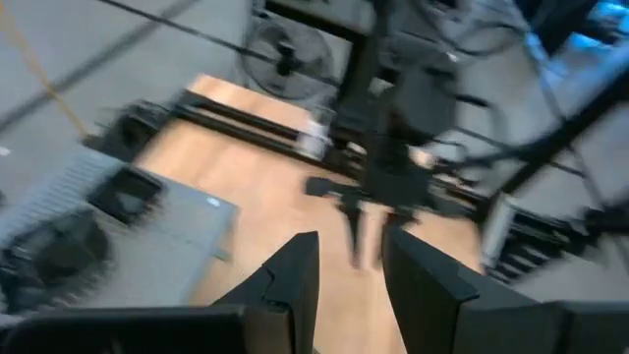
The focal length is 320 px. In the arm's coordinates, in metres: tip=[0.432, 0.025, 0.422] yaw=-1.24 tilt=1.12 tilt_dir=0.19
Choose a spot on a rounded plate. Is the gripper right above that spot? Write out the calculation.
Rounded plate: pixel (59, 245)
Spot straight below the gripper: below the picture
Gap right in the picture ~ -0.211 m
Gap up in the picture ~ 0.107 m
Picture right, in the arm's axes = (cos(yaw), sin(yaw)) = (cos(-1.24), sin(-1.24)) = (0.325, -0.946)
Picture up, in the arm's axes = (-sin(yaw), cos(yaw)) = (0.946, 0.325)
Move = gap right * picture right + gap up * picture up = -0.211 * (0.325, -0.946) + 0.107 * (0.946, 0.325) = (0.033, 0.234) m
Goal = tip + move = (0.432, 0.025) + (0.033, 0.234) = (0.465, 0.259) m
Distance to move = sqrt(0.033**2 + 0.234**2) = 0.236 m
Lined up (within 0.02 m)? 0.236 >= 0.02, so no
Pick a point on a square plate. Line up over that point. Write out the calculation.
Square plate: pixel (124, 192)
Spot straight below the gripper: below the picture
Gap right in the picture ~ -0.183 m
Gap up in the picture ~ 0.189 m
Picture right, in the arm's axes = (cos(yaw), sin(yaw)) = (cos(-1.24), sin(-1.24)) = (0.325, -0.946)
Picture up, in the arm's axes = (-sin(yaw), cos(yaw)) = (0.946, 0.325)
Move = gap right * picture right + gap up * picture up = -0.183 * (0.325, -0.946) + 0.189 * (0.946, 0.325) = (0.119, 0.235) m
Goal = tip + move = (0.432, 0.025) + (0.119, 0.235) = (0.551, 0.260) m
Distance to move = sqrt(0.119**2 + 0.235**2) = 0.263 m
Lined up before the move (within 0.02 m)? 0.263 >= 0.02, so no
